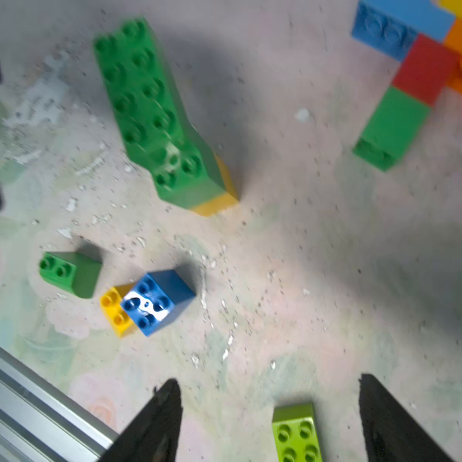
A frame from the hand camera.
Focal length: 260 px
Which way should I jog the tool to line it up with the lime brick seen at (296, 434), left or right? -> Right
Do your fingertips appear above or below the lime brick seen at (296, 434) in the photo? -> Above
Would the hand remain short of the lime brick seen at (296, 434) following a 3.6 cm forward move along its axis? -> Yes
